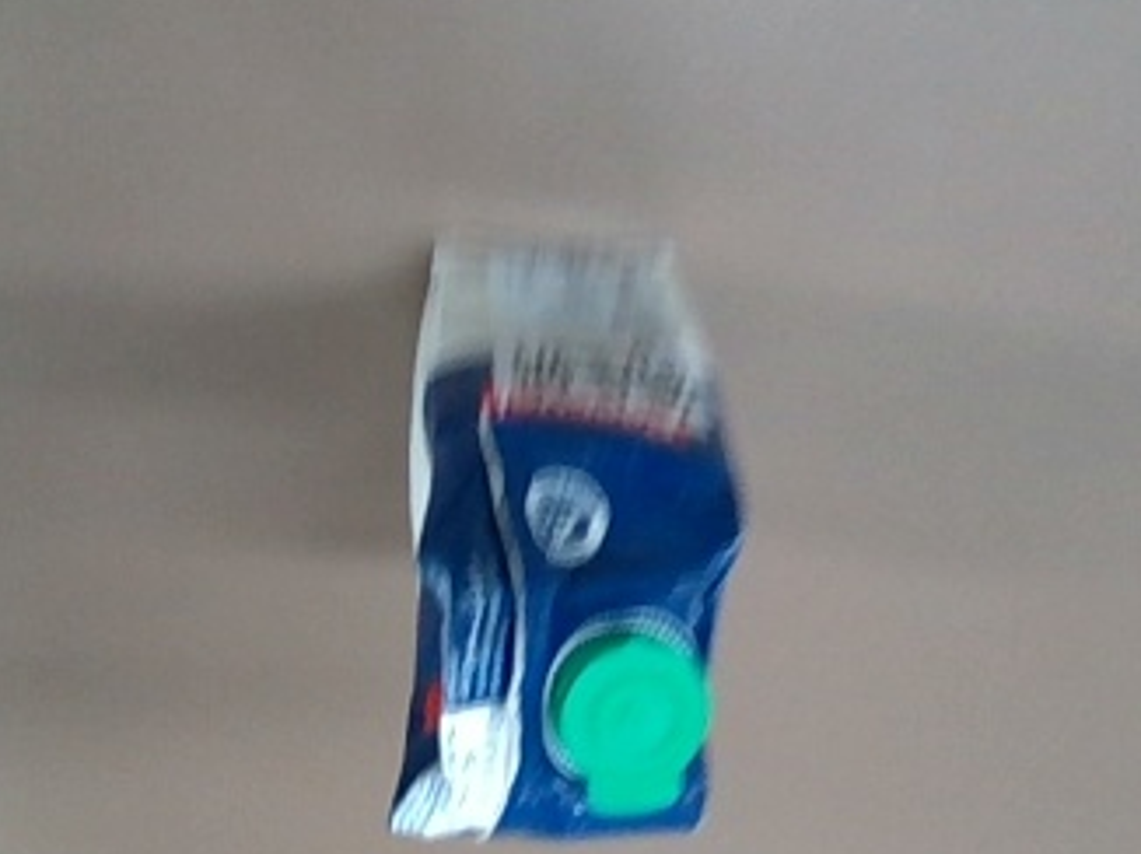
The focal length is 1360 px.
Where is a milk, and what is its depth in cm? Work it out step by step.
Location: (568, 600)
Opposite edges: (414, 535), (740, 551)
Size in the image = √((740 - 414)² + (551 - 535)²) = 326 px
True size ≈ 6.3 cm
Distance from the camera = focal length × true size / size in the image = 1360 × 6.3 / 326 = 26.3 cm
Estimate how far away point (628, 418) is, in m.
0.285
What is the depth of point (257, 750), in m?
0.491
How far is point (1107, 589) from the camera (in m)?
0.474
